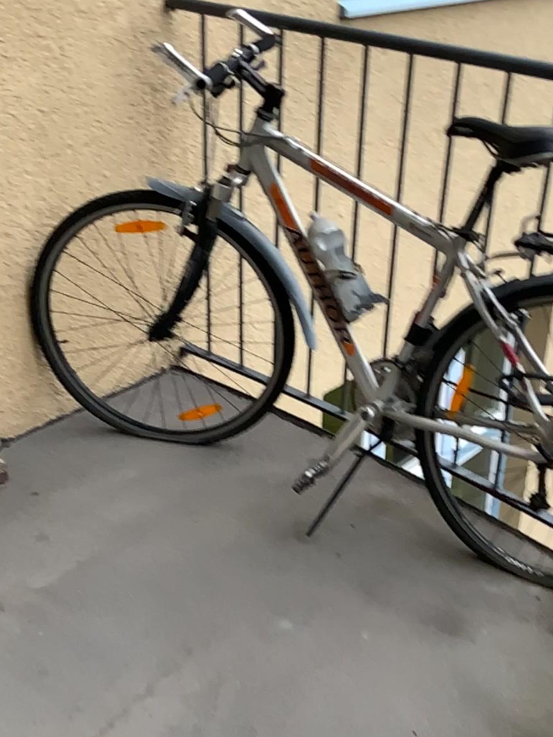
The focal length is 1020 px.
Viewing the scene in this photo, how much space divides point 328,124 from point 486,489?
54.3 inches

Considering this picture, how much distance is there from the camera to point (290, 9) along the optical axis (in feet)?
9.94

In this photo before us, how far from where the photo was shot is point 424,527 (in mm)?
2355

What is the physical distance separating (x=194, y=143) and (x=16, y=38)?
64cm

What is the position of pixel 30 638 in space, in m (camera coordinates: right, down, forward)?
(-0.48, 0.53, 2.00)

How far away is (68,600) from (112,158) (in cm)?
120

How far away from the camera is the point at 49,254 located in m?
2.55

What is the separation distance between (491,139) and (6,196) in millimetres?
1176

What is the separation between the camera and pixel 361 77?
7.60 ft

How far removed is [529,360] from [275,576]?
2.35 feet

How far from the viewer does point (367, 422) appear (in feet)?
7.62

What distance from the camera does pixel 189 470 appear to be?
2.57m

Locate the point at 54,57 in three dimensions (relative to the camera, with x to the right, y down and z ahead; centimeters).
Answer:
(-53, -74, 249)

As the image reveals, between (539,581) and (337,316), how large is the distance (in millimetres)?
742

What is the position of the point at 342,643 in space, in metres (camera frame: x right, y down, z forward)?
(0.13, 0.55, 1.99)

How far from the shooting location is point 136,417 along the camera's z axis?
276 cm

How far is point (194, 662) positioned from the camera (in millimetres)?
1943

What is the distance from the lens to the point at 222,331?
3.19 meters
